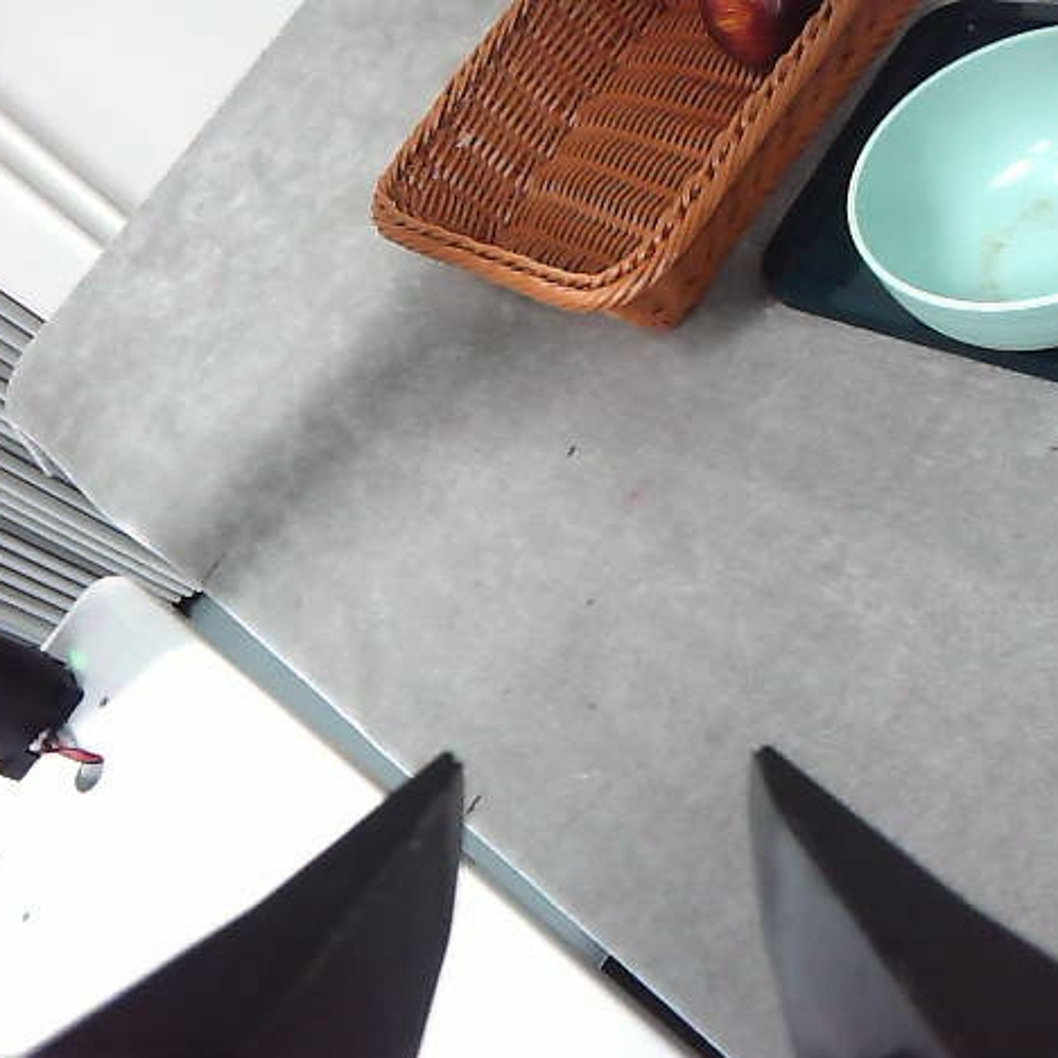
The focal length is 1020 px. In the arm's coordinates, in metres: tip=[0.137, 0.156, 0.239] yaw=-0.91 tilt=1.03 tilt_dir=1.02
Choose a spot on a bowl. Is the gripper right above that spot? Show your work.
Bowl: at (1038, 191)
Where the gripper would land: (991, 1014)
Offset right in the picture ~ 0.074 m
Offset up in the picture ~ 0.277 m
Picture right, in the arm's axes = (cos(yaw), sin(yaw)) = (cos(-0.91), sin(-0.91)) = (0.614, -0.790)
Picture up, in the arm's axes = (-sin(yaw), cos(yaw)) = (0.790, 0.614)
Move = offset right * picture right + offset up * picture up = 0.074 * (0.614, -0.790) + 0.277 * (0.790, 0.614) = (0.264, 0.112) m
New position = tip + move = (0.137, 0.156) + (0.264, 0.112) = (0.401, 0.268) m
Distance to move = sqrt(0.264**2 + 0.112**2) = 0.287 m
Lined up (within 0.02 m)? 0.287 >= 0.02, so no
